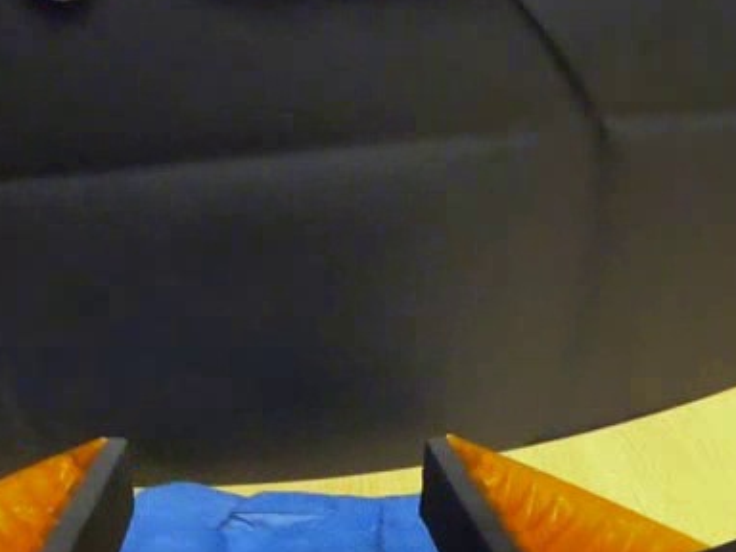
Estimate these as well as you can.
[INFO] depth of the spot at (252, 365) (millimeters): 300
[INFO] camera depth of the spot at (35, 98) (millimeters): 220
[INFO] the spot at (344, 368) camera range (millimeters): 306
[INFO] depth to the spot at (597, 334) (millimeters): 311
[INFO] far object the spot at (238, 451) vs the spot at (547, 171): spot at (238, 451)
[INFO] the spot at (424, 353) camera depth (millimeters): 305
